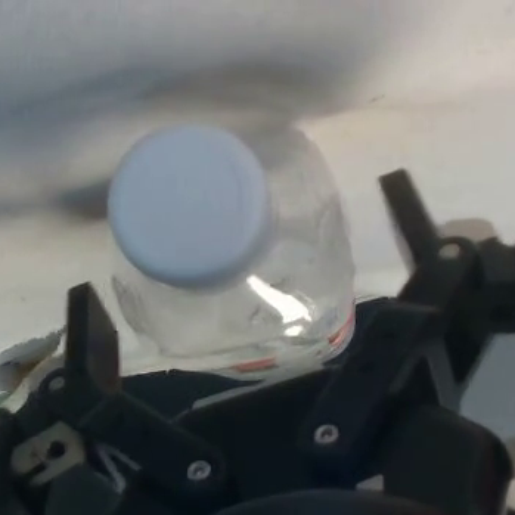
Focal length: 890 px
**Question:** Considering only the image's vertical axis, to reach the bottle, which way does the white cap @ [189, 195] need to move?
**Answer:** down

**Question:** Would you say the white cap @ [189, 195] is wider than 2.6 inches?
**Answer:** no

